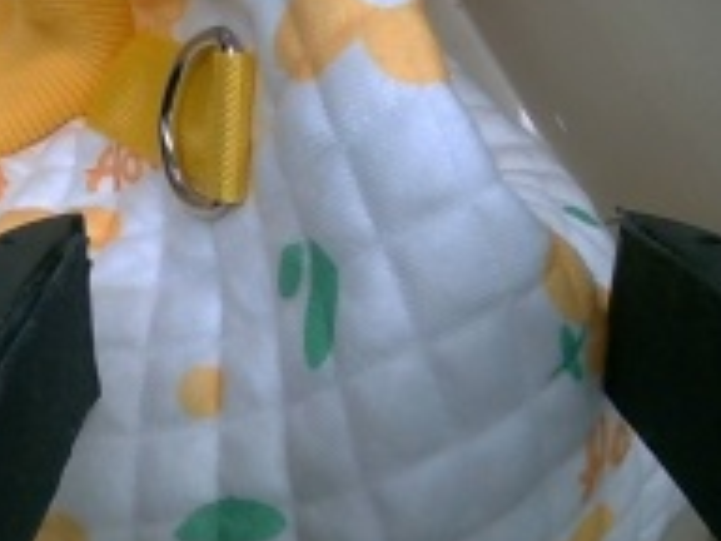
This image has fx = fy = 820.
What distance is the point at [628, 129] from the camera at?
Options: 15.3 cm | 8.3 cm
15.3 cm

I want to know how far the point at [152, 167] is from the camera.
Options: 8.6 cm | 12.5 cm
12.5 cm

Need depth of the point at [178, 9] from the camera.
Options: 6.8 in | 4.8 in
4.8 in

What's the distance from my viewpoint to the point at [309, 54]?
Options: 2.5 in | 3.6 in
3.6 in

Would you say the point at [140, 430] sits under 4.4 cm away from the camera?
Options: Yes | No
No

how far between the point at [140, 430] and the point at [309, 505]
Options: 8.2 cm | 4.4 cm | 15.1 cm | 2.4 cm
2.4 cm

